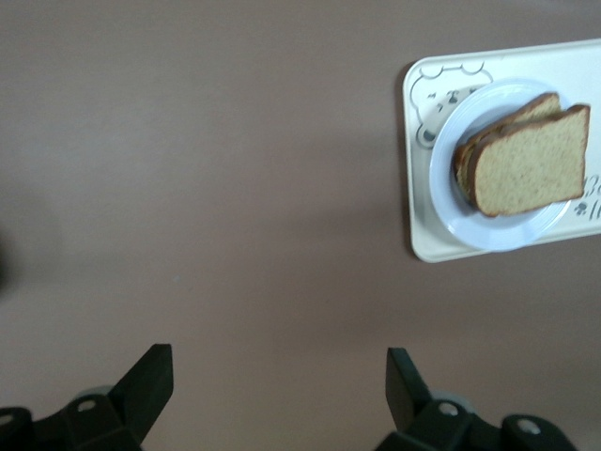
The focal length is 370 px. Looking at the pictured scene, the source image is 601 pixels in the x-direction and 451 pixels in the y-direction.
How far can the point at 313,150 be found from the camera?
46.4 centimetres

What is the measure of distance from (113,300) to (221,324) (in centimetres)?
14.3

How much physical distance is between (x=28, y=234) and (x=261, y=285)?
292mm

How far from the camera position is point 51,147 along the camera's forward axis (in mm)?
423

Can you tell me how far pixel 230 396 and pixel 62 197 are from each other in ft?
1.14

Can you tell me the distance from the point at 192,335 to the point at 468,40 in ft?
1.74

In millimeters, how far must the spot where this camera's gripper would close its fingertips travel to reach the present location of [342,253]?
342

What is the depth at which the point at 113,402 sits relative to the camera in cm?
11.2

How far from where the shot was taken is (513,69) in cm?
47.4

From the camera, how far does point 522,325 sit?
22.11 inches

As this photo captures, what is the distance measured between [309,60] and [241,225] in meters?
0.22

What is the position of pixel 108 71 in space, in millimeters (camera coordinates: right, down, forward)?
(-223, -181, 413)

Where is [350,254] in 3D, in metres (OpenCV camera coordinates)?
(0.065, 0.034, 0.501)

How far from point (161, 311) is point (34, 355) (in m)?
0.17

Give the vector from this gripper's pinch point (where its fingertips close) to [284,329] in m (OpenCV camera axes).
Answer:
(-0.017, 0.078, 0.347)

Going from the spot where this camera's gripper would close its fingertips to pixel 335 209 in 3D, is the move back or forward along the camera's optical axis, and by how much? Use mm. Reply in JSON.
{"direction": "forward", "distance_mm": 321}

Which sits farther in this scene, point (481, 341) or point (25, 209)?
point (481, 341)

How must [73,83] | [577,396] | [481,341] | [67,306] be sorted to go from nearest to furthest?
1. [73,83]
2. [67,306]
3. [481,341]
4. [577,396]

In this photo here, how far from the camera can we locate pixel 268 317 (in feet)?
1.66

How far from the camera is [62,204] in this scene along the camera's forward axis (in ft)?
1.44

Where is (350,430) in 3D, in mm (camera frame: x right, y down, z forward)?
(74, 313, 563)

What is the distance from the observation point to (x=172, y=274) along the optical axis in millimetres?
474

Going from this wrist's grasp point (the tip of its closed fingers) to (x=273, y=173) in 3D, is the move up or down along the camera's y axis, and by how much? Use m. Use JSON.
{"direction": "up", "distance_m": 0.134}

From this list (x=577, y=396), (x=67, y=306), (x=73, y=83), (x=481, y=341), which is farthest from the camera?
(x=577, y=396)

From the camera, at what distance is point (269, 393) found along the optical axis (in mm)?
530

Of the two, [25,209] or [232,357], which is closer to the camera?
[25,209]

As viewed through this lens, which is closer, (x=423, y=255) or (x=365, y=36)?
(x=365, y=36)
